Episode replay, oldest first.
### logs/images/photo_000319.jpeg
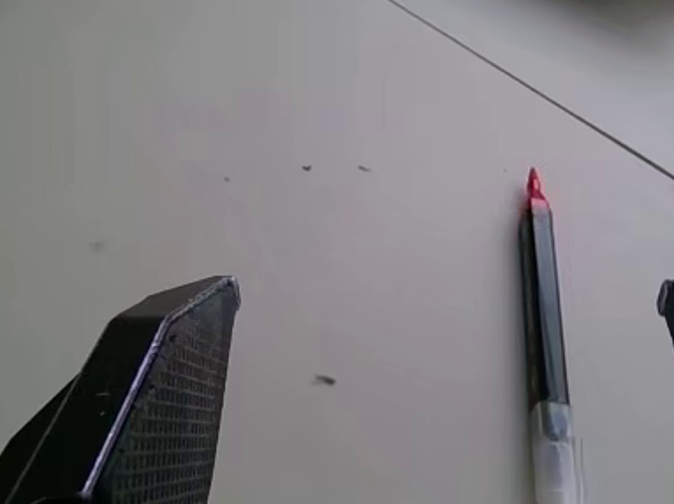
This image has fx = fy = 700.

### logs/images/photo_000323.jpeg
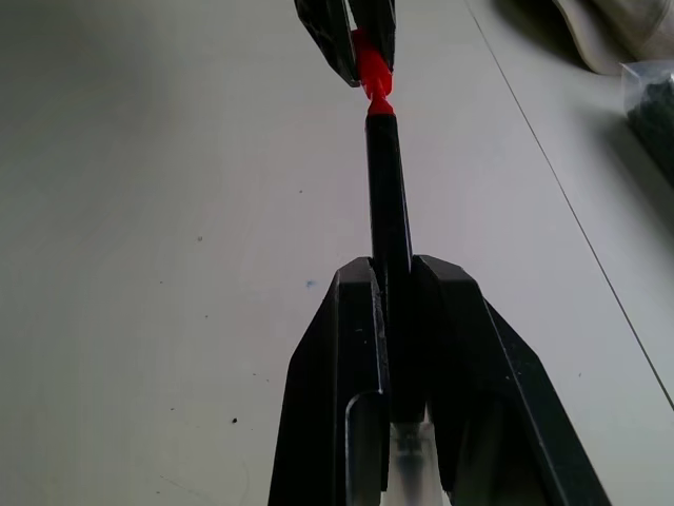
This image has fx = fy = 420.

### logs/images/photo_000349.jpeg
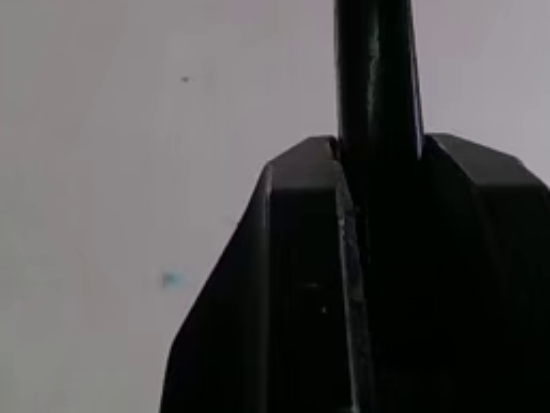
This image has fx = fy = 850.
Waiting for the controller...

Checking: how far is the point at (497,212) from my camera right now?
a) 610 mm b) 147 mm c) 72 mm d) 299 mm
c) 72 mm
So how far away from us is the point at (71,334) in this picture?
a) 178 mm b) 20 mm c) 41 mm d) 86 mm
a) 178 mm
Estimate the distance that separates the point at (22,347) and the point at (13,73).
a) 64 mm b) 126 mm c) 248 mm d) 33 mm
a) 64 mm
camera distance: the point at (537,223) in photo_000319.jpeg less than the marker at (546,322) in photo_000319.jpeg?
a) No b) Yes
a) No
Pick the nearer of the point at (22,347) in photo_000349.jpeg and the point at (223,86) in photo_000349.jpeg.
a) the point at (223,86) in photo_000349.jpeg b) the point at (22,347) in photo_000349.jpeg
b) the point at (22,347) in photo_000349.jpeg
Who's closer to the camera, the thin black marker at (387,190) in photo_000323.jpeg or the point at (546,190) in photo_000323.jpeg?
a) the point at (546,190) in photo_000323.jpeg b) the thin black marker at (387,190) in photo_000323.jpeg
b) the thin black marker at (387,190) in photo_000323.jpeg
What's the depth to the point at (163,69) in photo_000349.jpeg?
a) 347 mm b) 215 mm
b) 215 mm
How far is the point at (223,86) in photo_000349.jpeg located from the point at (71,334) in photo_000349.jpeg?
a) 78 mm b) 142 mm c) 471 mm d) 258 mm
a) 78 mm
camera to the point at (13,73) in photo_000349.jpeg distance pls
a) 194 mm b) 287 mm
a) 194 mm
